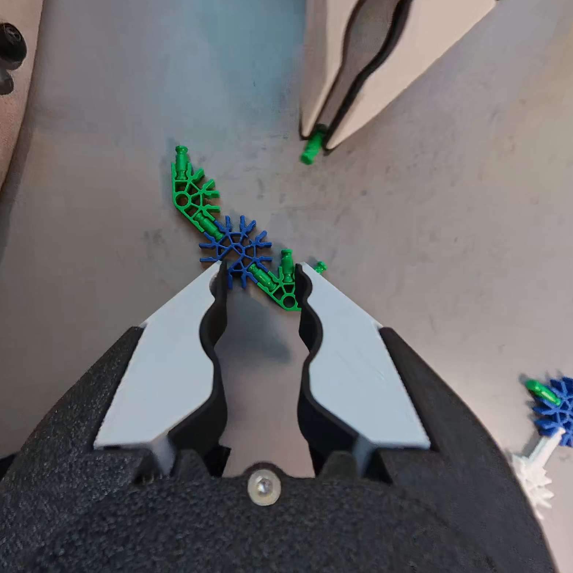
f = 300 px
Query: What's nearer the camera in this picture, the rod near (312, 147) or the spot at pixel (518, 16)?
Result: the rod near (312, 147)
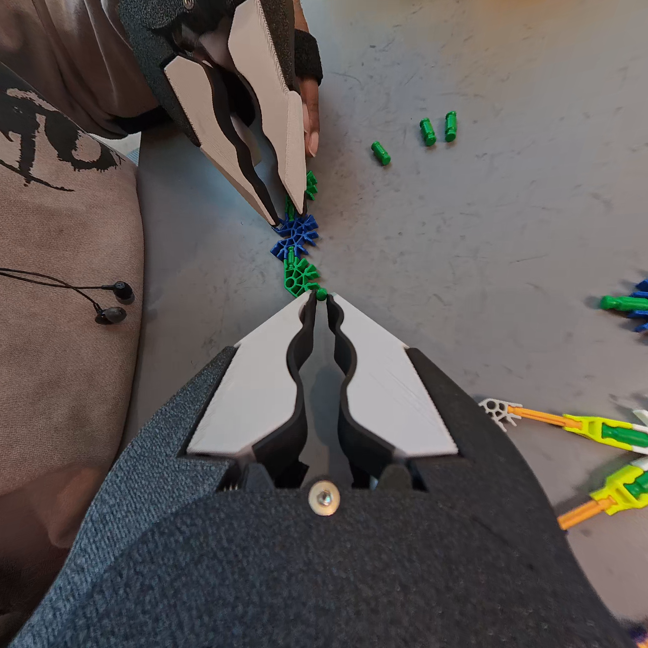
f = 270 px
Query: What's nearer the camera in this picture, the spot at pixel (30, 335) or the spot at pixel (589, 260)?
Result: the spot at pixel (589, 260)
